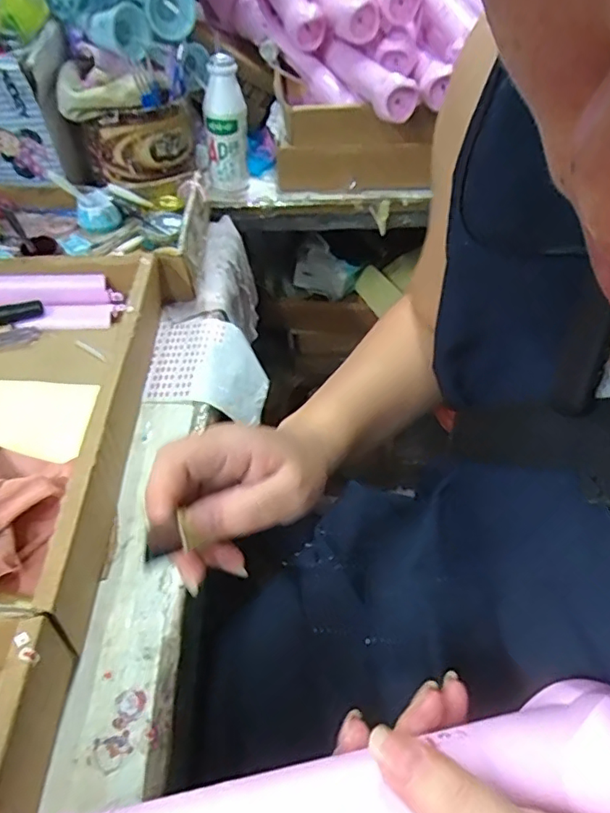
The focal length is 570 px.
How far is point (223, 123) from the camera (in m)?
0.665
